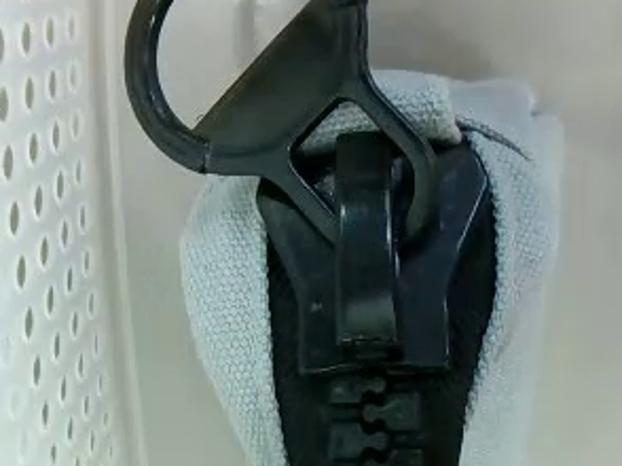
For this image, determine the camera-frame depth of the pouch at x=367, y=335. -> 9.8 cm
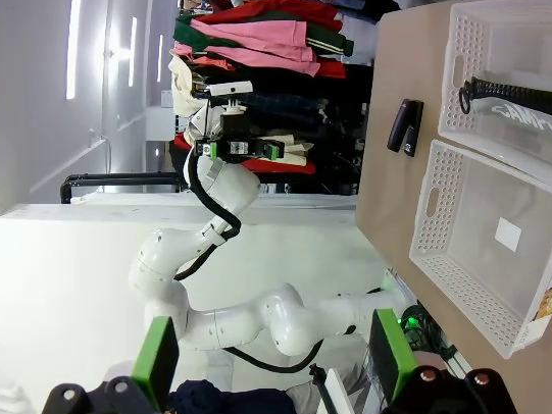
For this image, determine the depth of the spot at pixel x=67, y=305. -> 189.9 cm
